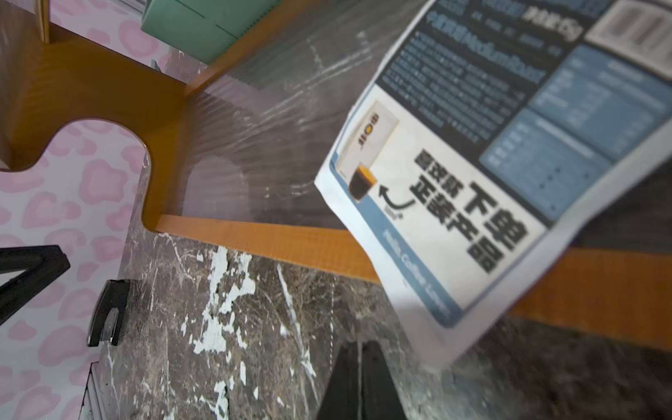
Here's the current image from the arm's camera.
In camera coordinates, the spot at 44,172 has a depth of 583 millimetres.
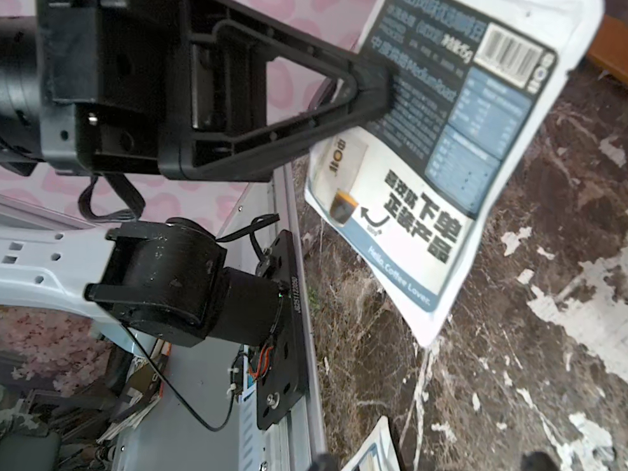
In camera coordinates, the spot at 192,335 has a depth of 401 millimetres.
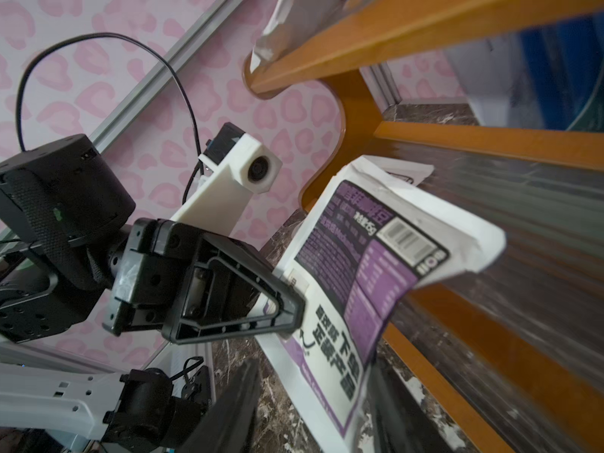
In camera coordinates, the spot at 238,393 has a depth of 75 millimetres.
